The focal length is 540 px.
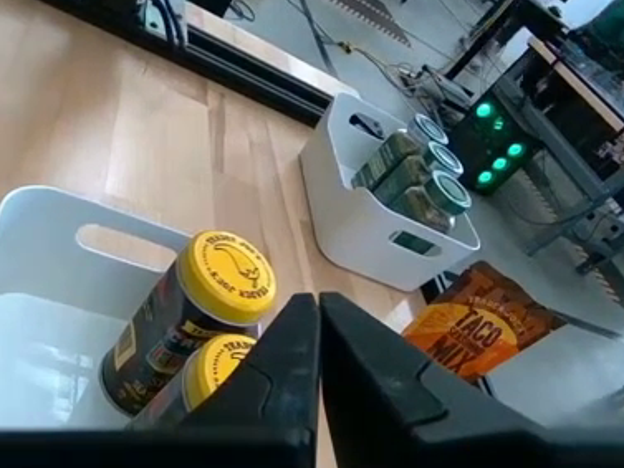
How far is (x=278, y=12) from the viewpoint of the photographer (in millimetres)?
3751

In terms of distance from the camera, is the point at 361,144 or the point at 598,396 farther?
the point at 598,396

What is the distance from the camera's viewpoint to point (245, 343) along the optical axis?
221 mm

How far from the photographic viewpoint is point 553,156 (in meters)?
3.559

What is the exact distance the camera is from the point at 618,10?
379.6cm

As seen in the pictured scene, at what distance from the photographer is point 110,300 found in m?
0.307

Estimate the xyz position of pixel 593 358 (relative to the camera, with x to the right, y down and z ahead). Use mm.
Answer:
(1438, 640, 2914)

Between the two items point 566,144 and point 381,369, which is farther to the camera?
point 566,144

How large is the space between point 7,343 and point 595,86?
150.59 inches

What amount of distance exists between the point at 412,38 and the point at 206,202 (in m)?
5.271

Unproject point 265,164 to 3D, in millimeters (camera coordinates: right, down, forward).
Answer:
(-49, -72, 560)

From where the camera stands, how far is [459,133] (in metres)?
3.897

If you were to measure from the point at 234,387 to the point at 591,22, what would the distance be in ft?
14.723

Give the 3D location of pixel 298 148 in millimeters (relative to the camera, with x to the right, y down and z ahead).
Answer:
(-17, -100, 629)

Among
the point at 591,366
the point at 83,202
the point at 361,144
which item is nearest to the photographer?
the point at 83,202

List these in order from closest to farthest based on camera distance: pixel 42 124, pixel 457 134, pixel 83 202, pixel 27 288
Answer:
pixel 83 202, pixel 27 288, pixel 42 124, pixel 457 134

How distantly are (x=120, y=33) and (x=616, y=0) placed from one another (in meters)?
4.151

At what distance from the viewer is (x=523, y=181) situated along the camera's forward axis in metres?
3.949

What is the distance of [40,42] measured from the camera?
1.543ft

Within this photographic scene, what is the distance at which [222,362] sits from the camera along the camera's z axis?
206 millimetres

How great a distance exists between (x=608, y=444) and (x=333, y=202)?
472 mm

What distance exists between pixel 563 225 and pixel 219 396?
148.90 inches

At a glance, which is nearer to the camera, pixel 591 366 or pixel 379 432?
pixel 379 432
